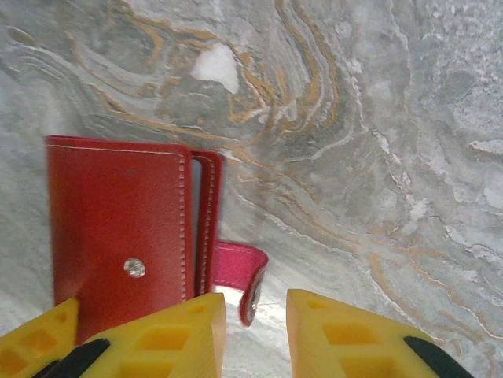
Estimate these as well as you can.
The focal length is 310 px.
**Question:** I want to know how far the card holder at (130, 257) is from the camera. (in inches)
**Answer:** Roughly 5.2 inches from the viewpoint.

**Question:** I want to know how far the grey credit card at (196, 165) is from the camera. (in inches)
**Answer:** Roughly 5.3 inches from the viewpoint.

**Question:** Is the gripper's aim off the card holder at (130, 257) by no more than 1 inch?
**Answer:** No.

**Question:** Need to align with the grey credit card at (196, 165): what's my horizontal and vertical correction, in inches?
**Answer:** 1.0 inches left and 0.9 inches up, then it's aligned.

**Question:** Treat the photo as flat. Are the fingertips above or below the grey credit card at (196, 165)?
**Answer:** In the photo, the fingertips are below the grey credit card at (196, 165).

